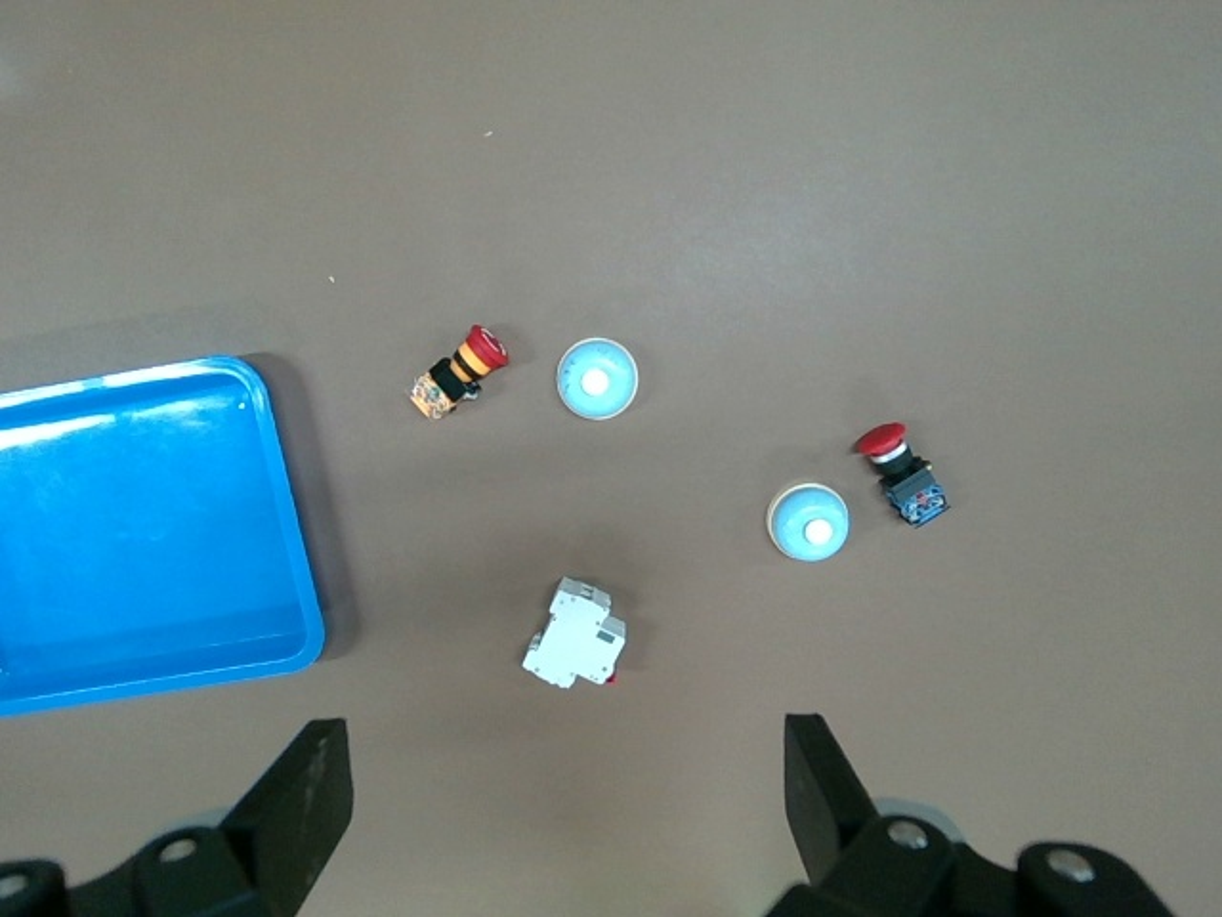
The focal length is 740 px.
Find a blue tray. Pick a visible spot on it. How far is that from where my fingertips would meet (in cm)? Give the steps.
Where the fingertips would meet: at (566, 730), depth ≈ 16.4 cm
Blue tray: at (155, 568), depth ≈ 62.5 cm
Forward = object depth - fingertip depth = 62.5 - 16.4 = 46.1 cm
Right of the fingertips ≈ -38.1 cm
Down from the fingertips ≈ 3.1 cm
Total distance = sqrt(forward^2 + right^2 + down^2) = sqrt(46.1^2 + (-38.1)^2 + 3.1^2) = 59.9 cm
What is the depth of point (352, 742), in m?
0.651
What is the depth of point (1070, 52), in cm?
53.9
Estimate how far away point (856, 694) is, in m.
0.629
